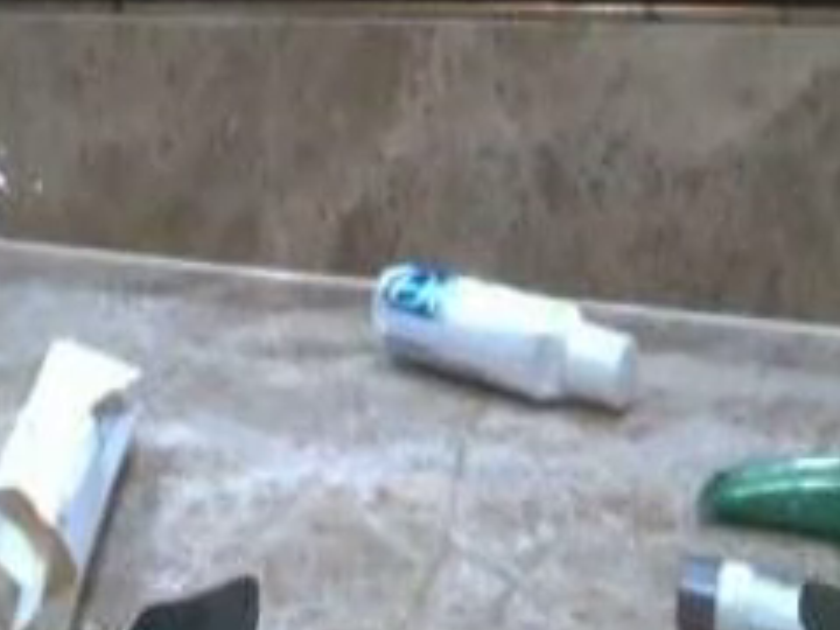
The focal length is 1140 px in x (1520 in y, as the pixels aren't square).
Operator: Checking: how far is the white tube at (526, 344) from my camera right now, in cm? Roughly is fine. Don't use digits.
Robot: fifty-three centimetres
Operator: Let me know the length of the white tube at (526, 344). Use cm. Roughly is fine. Don't use digits.
Robot: thirteen centimetres
